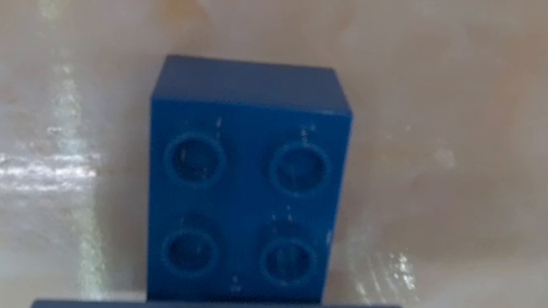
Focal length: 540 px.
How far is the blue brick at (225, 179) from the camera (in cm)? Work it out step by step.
Real size ≈ 2.9 cm
Edge pixels: (150, 176), (341, 184)
Apparent size = sqrt((341 - 150)^2 + (184 - 176)^2) = 191 px
Depth = focal length * real size / apparent size = 540 * 2.9 / 191 = 8.2 cm
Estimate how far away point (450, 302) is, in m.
0.119
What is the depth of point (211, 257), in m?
0.085
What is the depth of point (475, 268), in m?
0.115
